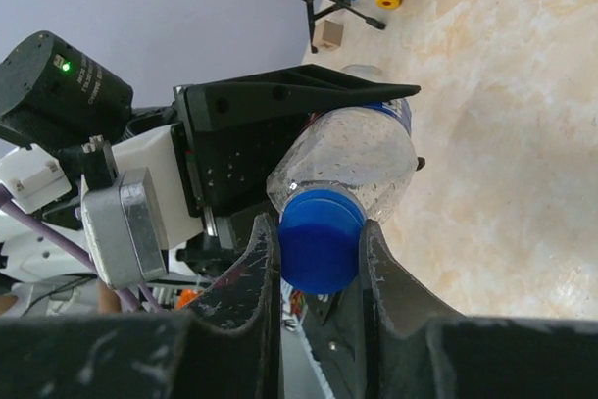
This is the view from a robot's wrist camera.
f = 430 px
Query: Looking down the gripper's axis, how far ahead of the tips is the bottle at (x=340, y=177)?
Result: 2.6 cm
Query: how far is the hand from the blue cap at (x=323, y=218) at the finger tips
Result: 1.7 cm
